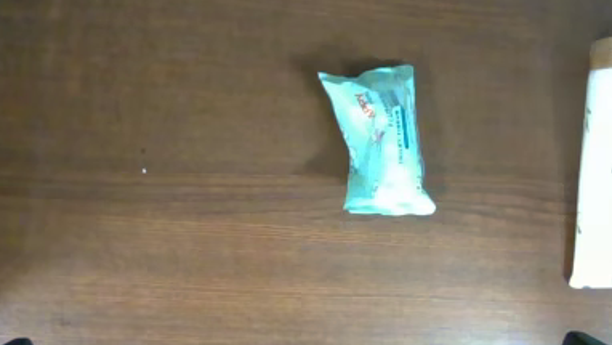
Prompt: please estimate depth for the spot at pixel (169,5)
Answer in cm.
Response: Close to 42.4 centimeters.

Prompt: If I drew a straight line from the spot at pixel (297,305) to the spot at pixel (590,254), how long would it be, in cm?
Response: 25.9 centimeters

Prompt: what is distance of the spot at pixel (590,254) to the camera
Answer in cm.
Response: The camera is 45.0 centimeters from the spot at pixel (590,254).

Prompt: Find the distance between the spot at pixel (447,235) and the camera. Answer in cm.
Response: It's about 44.6 centimeters away.

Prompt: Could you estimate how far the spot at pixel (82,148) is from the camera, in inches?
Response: 16.1 inches.

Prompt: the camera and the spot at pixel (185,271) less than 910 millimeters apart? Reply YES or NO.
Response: YES

